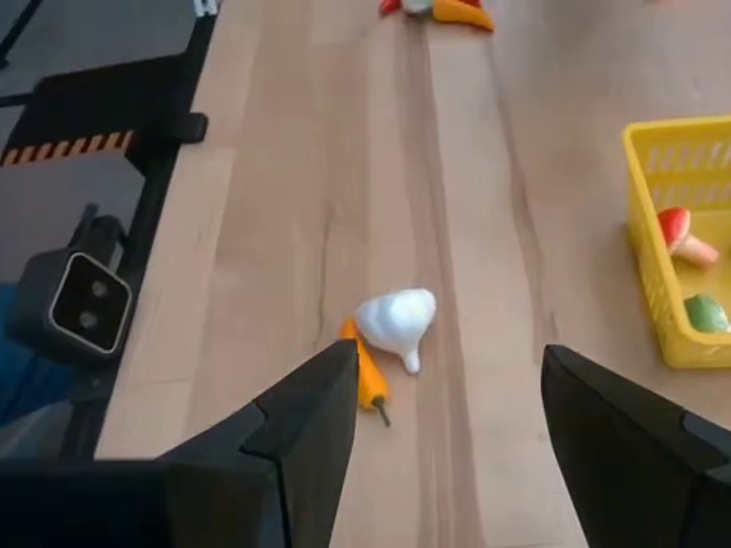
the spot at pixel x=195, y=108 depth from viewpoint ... 15 in
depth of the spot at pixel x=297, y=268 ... 11 in
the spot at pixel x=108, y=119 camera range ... 71 in
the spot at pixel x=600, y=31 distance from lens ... 14 in
